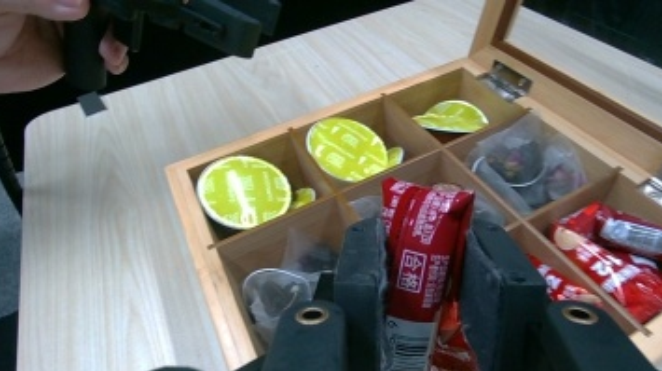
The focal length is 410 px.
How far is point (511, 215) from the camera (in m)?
0.20
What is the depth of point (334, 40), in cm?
50.7
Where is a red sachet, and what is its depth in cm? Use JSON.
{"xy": [614, 228], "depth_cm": 20.8}
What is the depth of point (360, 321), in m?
0.07
